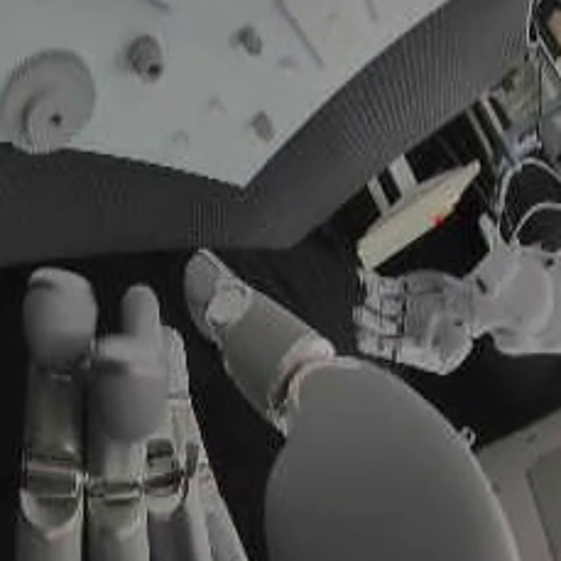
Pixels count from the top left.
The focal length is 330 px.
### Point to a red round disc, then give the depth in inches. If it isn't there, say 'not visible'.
not visible

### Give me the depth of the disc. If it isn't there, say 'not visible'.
6.5 inches

